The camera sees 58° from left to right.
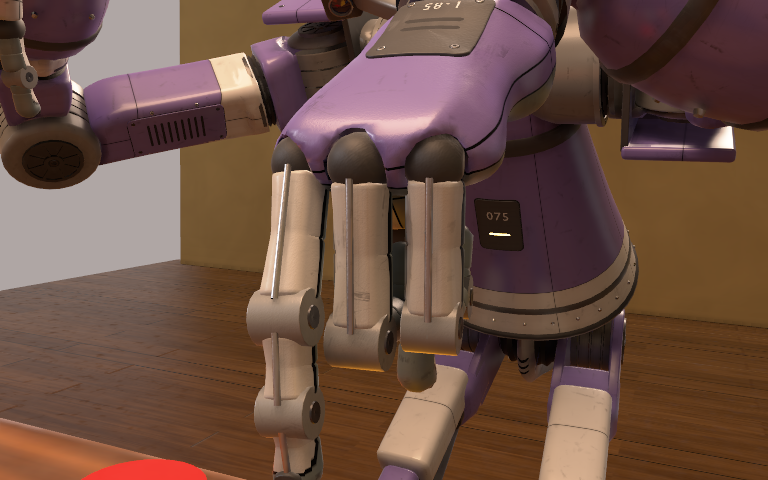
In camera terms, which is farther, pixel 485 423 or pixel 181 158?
pixel 181 158

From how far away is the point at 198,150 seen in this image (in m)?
5.48

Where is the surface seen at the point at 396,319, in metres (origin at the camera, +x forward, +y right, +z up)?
(0.203, 0.004, -0.023)

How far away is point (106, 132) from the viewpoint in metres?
0.72

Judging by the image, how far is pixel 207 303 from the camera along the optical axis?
421.5 cm

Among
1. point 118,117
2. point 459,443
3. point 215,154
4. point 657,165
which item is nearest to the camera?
point 118,117

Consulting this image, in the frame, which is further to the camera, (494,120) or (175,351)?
(175,351)

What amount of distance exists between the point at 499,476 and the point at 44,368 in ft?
6.36

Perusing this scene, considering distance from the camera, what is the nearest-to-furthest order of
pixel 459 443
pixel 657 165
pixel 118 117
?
pixel 118 117
pixel 459 443
pixel 657 165

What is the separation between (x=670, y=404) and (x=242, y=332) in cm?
202.6

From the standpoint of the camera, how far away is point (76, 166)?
72.4 cm

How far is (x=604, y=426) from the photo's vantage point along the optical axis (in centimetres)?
83.5

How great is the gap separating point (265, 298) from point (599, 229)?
708mm

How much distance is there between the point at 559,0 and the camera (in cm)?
25.8

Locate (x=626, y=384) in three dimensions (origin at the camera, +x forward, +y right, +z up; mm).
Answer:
(2895, 1006, -599)

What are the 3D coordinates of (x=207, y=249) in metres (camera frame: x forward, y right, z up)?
(5.535, -1.400, -0.075)

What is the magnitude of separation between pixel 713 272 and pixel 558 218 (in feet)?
12.18

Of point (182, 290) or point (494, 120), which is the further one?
point (182, 290)

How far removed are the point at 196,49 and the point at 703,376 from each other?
166.67 inches

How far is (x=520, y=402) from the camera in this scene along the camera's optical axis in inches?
103.87

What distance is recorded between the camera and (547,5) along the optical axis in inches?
9.61

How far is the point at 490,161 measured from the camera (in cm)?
18.8

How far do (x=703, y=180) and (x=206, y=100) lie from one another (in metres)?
3.90
